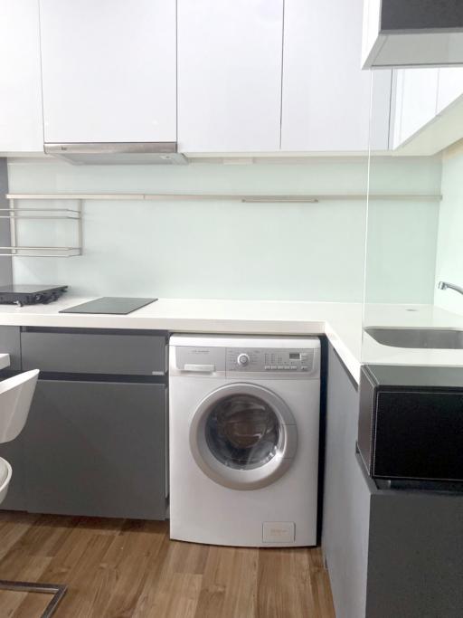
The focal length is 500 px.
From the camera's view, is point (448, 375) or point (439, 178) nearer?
point (448, 375)

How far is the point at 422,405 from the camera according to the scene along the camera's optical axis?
87cm

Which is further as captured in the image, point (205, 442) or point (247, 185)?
point (247, 185)

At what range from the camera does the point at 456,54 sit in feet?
3.34

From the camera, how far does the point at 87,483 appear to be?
2008mm

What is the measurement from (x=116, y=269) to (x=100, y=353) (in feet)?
2.27

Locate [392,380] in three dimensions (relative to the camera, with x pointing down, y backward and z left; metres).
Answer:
(0.13, -0.91, -0.29)

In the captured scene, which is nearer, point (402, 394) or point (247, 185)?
point (402, 394)

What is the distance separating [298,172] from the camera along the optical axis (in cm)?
238

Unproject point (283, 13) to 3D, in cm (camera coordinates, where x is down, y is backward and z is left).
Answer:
(-120, -202, -21)

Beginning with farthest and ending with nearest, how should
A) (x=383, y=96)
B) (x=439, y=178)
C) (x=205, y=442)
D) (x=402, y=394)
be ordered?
1. (x=439, y=178)
2. (x=205, y=442)
3. (x=383, y=96)
4. (x=402, y=394)

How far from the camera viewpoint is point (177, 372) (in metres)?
1.89

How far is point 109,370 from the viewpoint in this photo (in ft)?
6.40

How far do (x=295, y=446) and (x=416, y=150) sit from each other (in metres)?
1.33

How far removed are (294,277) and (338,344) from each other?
38.6 inches

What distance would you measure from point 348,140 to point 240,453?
1363mm

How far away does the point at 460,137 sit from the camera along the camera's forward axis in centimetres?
193

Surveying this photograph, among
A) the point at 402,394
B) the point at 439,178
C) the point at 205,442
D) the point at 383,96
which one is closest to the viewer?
the point at 402,394

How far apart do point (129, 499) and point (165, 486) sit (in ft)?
0.51

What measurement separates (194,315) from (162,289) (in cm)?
61

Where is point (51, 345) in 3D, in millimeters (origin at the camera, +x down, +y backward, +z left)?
(143, -1964, 712)

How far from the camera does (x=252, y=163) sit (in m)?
2.38

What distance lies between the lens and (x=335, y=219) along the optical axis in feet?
7.86
